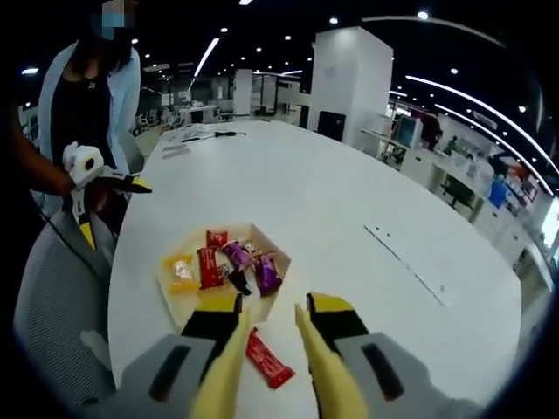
From where this photo was taken, how far away is the point at <270, 70> (centimeters)? Use a full sentence.
Seen from the camera, the point at <270, 70> lies at a depth of 517.6 cm.

Give the 3D distance separating the point at <410, 244> and the tray seen at <170, 299>. Give it in centimeters. Use a full sentence.
A string stretched from the point at <410, 244> to the tray seen at <170, 299> would measure 51.5 cm.

Compare the depth of the point at <214, 207> and the tray seen at <170, 299>. Which is farther? Use a full sentence.
Between the point at <214, 207> and the tray seen at <170, 299>, the more distant from the lens is the point at <214, 207>.

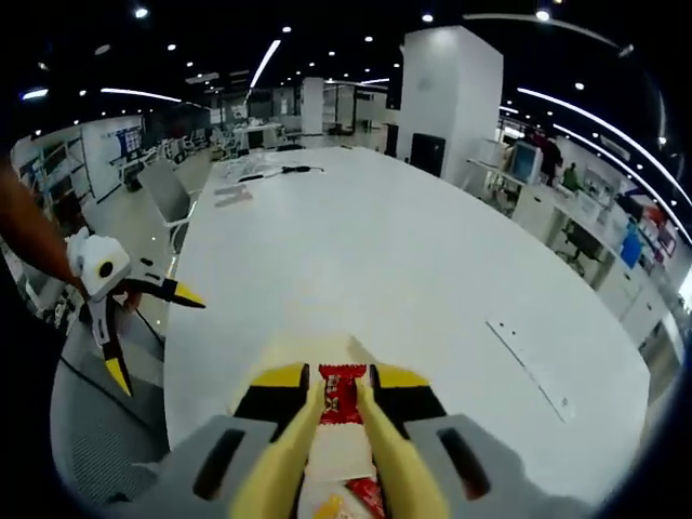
From where this photo was taken, how far away is the red snack packet seen at <341, 391> (centimeters)? Use a full sentence.
Seen from the camera, the red snack packet seen at <341, 391> lies at a depth of 10.3 cm.

Give the 3D distance separating the point at <505, 285> and the red snack packet seen at <341, 391>. Give it in centimeters. Use a full sentence.
A string stretched from the point at <505, 285> to the red snack packet seen at <341, 391> would measure 52.8 cm.

Compare the depth of the point at <505, 285> and the point at <370, 167>. Which is farther? Use a full sentence.
Between the point at <505, 285> and the point at <370, 167>, the more distant from the lens is the point at <370, 167>.

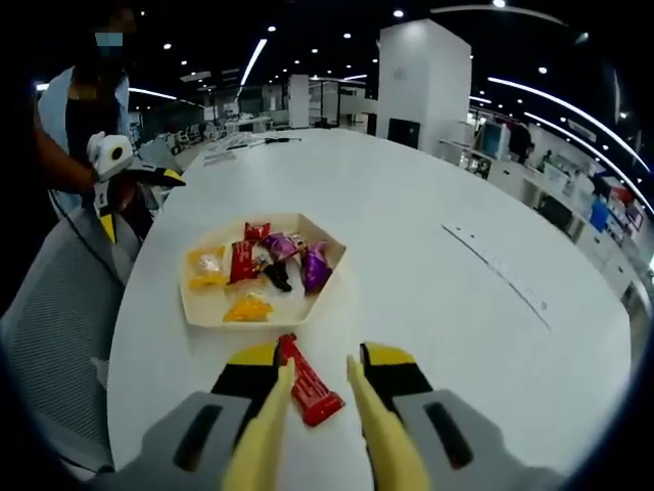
From where this photo was taken, how far away is the red wrapped bar seen at <308, 384> (centimeters)? Use a full sentence.
Seen from the camera, the red wrapped bar seen at <308, 384> lies at a depth of 15.2 cm.

Give the 3D distance separating the point at <344, 373> and the red wrapped bar seen at <308, 384>. Give it in centimeters. Use a full sentence.
A string stretched from the point at <344, 373> to the red wrapped bar seen at <308, 384> would measure 3.7 cm.

Compare the depth of the point at <416, 161> and the point at <336, 343>. Which is farther? Use a full sentence.
Between the point at <416, 161> and the point at <336, 343>, the more distant from the lens is the point at <416, 161>.

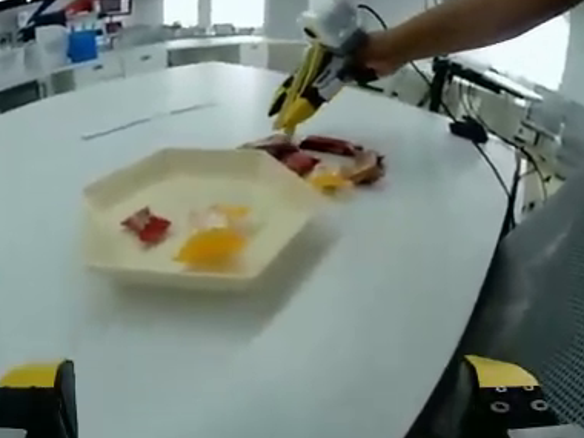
From where this photo was taken, how far away is the point at <414, 383> (centimeters)? Use a full sentence.
Seen from the camera, the point at <414, 383> lies at a depth of 17.5 cm.

Give the 3D distance separating the point at <117, 383> and the point at <415, 225>. Give it in centimeters. Use a full sentence.
A string stretched from the point at <117, 383> to the point at <415, 225> would measure 30.1 cm.

Compare the depth of the point at <437, 258> and the point at <117, 383>. Which is farther? Use a full sentence.
Between the point at <437, 258> and the point at <117, 383>, the more distant from the lens is the point at <437, 258>.

